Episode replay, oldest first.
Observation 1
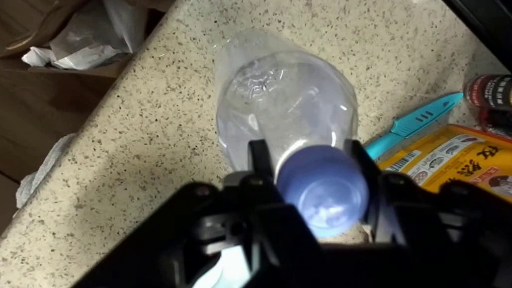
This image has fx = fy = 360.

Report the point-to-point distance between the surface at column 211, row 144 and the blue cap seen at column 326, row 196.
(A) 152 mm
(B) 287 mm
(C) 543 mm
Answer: B
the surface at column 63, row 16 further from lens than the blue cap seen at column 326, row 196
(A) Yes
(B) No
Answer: A
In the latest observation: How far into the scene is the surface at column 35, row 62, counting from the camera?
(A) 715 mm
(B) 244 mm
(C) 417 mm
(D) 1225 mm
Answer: A
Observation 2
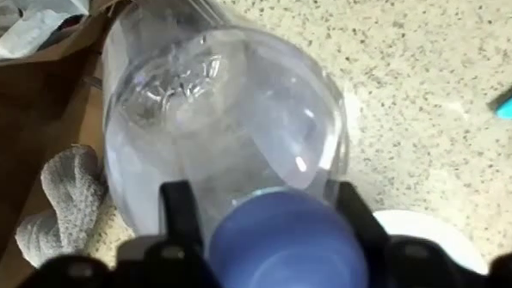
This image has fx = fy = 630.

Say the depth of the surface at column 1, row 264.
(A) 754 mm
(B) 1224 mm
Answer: B
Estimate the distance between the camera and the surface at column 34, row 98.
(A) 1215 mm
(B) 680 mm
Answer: A
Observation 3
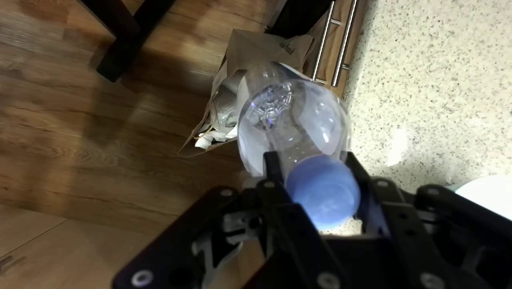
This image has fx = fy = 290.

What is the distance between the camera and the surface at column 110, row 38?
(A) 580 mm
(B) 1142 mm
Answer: B
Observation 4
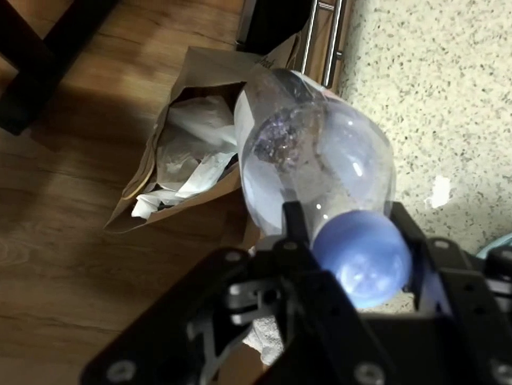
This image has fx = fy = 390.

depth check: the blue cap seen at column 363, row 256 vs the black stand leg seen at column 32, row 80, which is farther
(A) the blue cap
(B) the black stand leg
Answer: B
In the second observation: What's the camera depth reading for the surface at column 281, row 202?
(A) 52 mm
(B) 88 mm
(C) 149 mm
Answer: C
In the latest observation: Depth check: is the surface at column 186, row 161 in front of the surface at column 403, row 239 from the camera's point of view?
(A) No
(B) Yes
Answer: A
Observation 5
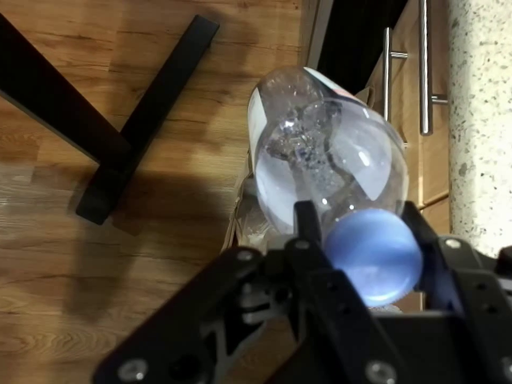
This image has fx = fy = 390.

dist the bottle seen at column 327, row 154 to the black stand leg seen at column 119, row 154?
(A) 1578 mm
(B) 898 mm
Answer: B
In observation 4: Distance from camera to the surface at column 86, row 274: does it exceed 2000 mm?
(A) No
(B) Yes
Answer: A
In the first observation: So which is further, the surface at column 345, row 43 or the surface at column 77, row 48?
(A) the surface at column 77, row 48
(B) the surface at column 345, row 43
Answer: A
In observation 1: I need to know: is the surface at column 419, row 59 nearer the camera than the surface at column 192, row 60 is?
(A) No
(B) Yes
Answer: A
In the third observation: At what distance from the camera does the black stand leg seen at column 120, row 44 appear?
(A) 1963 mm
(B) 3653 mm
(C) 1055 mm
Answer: C
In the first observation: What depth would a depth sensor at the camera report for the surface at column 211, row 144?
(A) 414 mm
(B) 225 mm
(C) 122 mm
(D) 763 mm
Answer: A
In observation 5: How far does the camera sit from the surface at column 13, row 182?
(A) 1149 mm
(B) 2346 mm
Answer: A
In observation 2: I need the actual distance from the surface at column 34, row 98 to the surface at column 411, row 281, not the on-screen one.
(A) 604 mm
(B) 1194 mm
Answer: B
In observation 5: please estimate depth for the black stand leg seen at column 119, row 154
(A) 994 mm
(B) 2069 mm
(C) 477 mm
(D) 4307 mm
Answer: A
